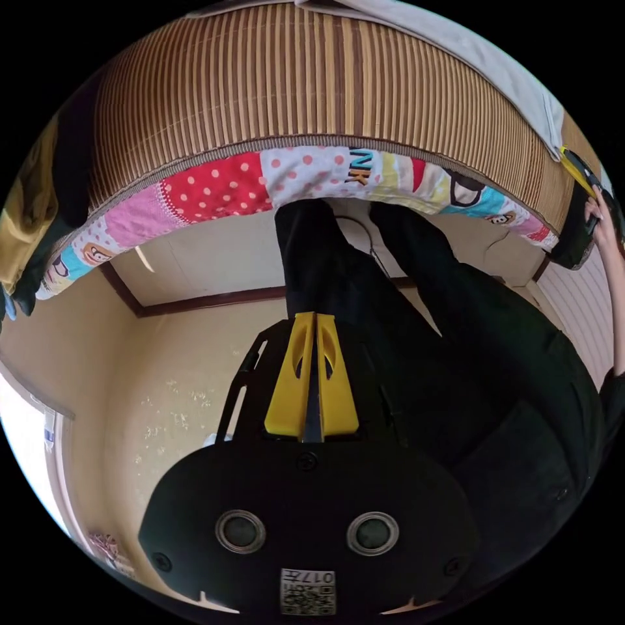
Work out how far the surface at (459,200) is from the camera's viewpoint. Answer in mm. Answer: Its depth is about 192 millimeters.
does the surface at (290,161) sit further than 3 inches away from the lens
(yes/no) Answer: Yes.
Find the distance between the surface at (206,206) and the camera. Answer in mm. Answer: Roughly 183 millimeters.
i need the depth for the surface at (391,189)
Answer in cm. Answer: Approximately 19.2 centimeters.
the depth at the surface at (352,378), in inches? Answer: Roughly 3.1 inches.
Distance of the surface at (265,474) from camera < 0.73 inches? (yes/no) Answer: No.
